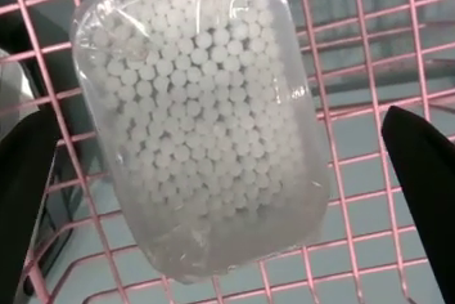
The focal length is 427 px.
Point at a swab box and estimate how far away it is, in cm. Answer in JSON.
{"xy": [194, 116], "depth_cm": 12.3}
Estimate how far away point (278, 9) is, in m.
0.116
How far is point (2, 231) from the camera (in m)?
0.088
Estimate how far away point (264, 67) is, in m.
0.119
